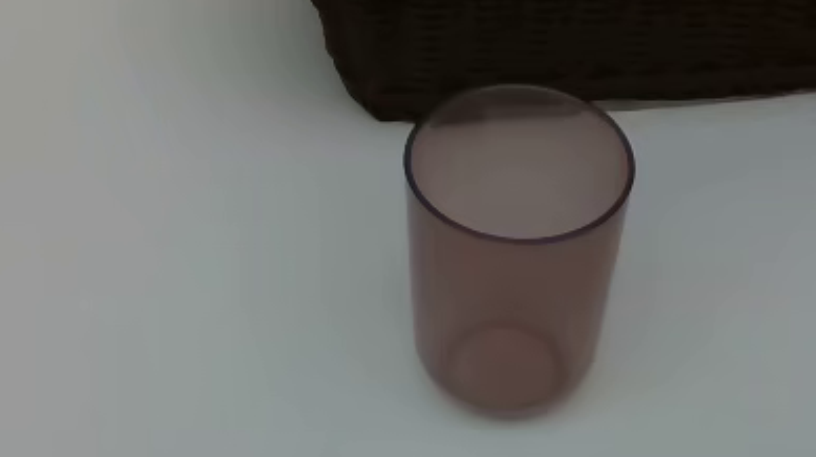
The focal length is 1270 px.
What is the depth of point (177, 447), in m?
0.422
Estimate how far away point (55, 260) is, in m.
0.469
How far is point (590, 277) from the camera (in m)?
0.377
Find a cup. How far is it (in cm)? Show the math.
Location: (519, 170)
Edges: (520, 86), (520, 414)
Span in the image = 414 - 86 = 328 px
Real span ≈ 10.6 cm
Depth = focal length · real span / span in the image = 1270 · 10.6 / 328 = 41.0 cm
